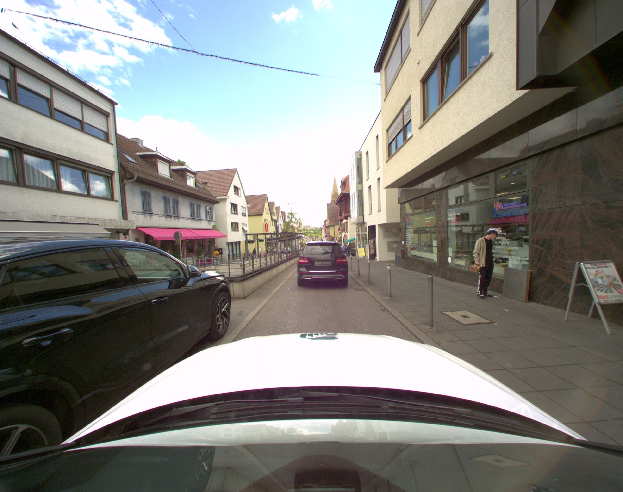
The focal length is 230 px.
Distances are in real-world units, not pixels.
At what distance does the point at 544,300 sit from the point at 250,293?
23.8ft

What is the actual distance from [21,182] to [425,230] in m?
18.5

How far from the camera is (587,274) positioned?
3641 mm

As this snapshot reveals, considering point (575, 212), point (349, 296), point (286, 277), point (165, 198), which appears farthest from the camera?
point (165, 198)

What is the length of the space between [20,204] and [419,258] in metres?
17.5

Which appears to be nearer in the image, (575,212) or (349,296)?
(575,212)

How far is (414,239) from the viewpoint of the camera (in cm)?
1188

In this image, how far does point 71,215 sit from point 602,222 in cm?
1877

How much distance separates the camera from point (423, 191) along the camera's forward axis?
975 centimetres

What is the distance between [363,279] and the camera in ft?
32.7

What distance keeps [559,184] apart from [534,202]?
0.54 metres

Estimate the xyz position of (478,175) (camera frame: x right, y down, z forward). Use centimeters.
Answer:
(460, -193, 659)

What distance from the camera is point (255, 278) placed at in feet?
26.2

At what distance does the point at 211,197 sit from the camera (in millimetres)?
26188

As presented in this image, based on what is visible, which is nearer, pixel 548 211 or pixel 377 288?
pixel 548 211

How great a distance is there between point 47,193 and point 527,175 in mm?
17932

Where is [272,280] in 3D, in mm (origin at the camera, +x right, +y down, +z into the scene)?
(-1952, 1570, 10406)

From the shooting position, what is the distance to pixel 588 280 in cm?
362

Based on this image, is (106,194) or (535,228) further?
(106,194)

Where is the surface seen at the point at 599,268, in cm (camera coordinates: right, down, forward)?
(446, 38, 367)

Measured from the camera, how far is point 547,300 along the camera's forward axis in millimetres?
4767

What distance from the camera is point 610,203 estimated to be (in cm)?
368

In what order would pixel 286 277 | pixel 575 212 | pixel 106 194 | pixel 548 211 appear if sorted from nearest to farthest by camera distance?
pixel 575 212 < pixel 548 211 < pixel 286 277 < pixel 106 194
